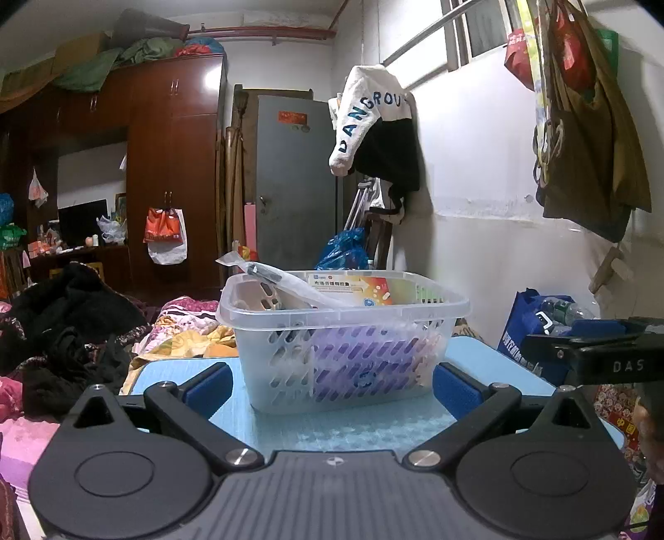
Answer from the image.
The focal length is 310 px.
Relative to the camera, point (110, 268) sits at a depth of 2.13 metres.
Between point (294, 200) and point (178, 185), the lens is nearest to point (178, 185).
The distance from the camera to point (265, 269) is 0.35 metres.
Looking through the camera, point (113, 278) is about 2.16 metres away.
Looking at point (193, 291) and point (433, 150), the camera sits closer to point (433, 150).
